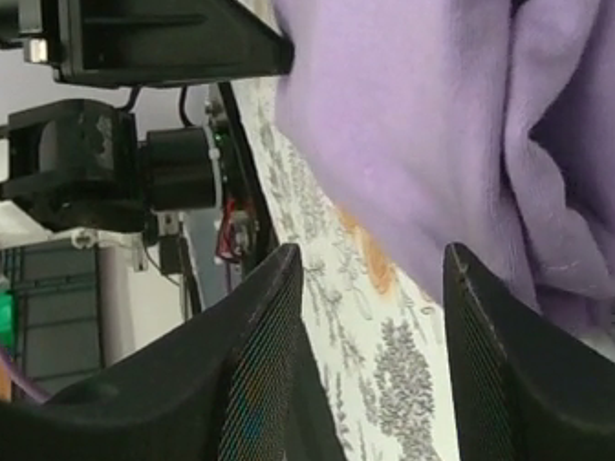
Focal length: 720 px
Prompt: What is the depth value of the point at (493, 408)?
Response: around 8.2cm

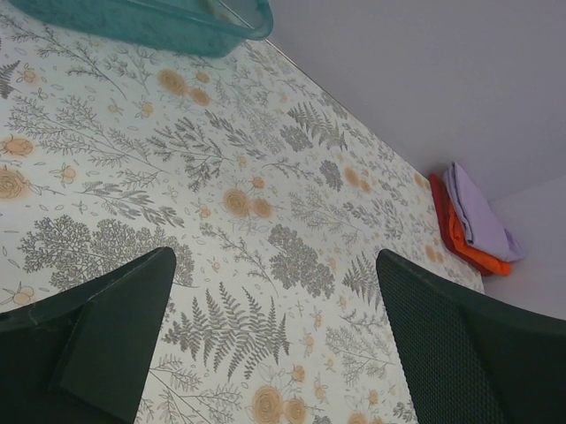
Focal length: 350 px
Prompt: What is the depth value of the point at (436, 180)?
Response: around 89.1cm

